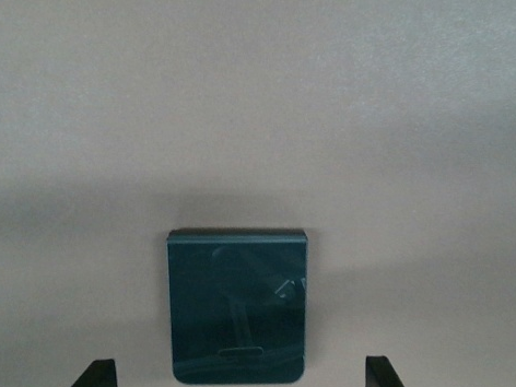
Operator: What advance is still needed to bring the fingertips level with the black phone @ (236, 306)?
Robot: 51mm
